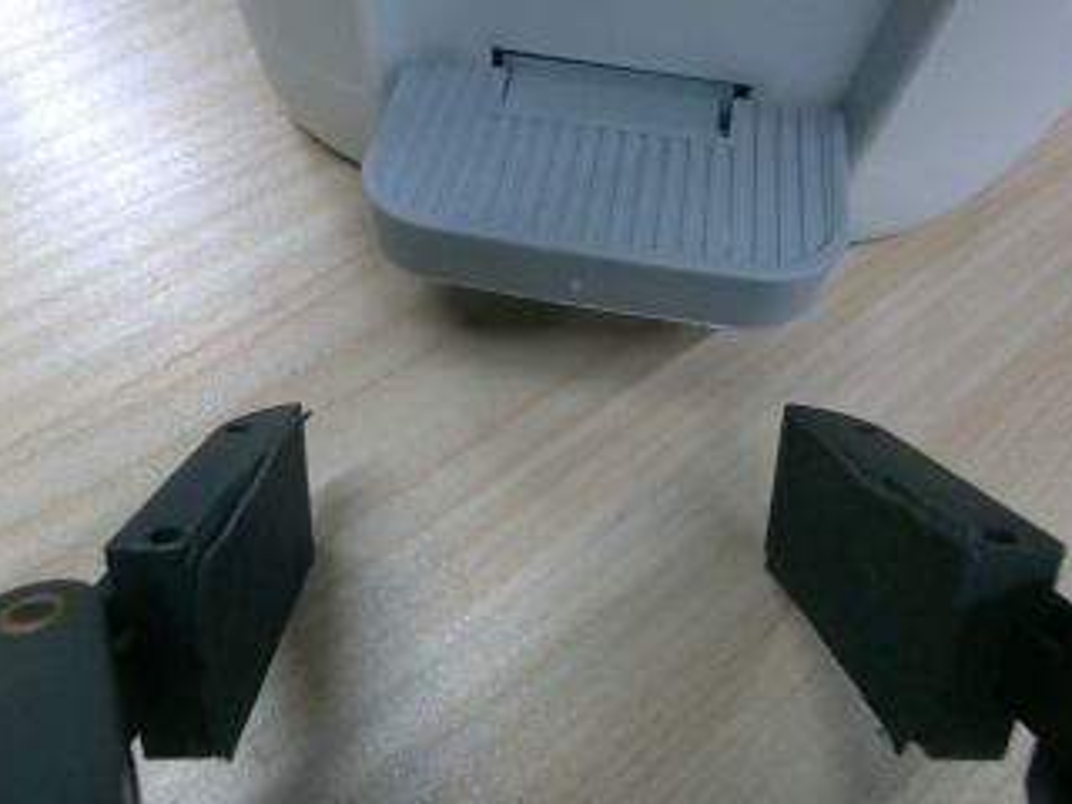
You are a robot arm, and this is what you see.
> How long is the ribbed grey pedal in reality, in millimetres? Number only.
69
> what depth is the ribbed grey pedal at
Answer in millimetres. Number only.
104
